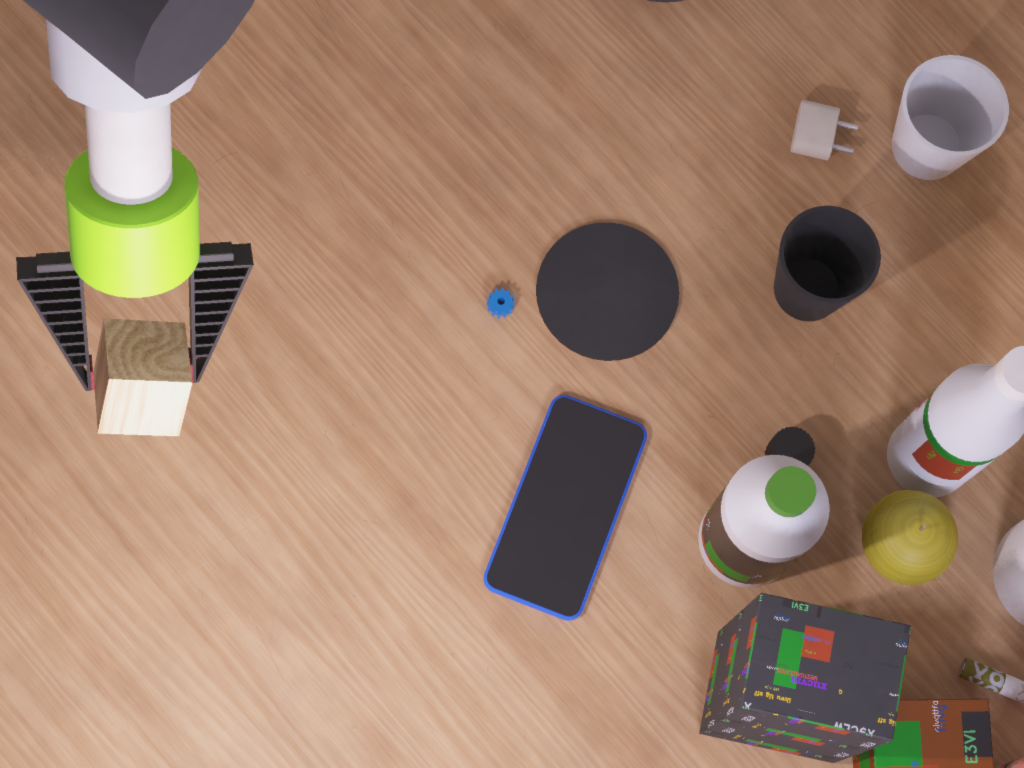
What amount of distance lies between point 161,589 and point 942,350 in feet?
1.893

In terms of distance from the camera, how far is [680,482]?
56.65 inches

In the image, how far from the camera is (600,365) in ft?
4.781

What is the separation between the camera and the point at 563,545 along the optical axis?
1.414 meters

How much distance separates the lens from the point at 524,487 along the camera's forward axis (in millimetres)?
1423

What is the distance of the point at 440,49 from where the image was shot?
1.513 metres

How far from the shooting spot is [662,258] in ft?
4.845

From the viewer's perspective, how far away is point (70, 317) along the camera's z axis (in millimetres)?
1143

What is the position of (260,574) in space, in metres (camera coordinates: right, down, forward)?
(-0.172, 0.130, 1.404)

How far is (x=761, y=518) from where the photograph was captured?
1293 mm

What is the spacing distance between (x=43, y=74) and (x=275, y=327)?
0.839 ft

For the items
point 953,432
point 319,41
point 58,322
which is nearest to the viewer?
point 58,322

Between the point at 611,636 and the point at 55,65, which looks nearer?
the point at 55,65

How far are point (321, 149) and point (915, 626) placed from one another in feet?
1.774

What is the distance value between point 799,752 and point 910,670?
0.338ft

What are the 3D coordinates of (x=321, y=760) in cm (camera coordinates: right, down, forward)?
(-12.7, 25.2, 137.5)

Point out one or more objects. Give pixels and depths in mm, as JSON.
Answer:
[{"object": "bottle", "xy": [763, 521], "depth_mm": 1293}, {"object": "phone", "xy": [565, 508], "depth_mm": 1421}]

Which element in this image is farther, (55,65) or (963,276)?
(963,276)
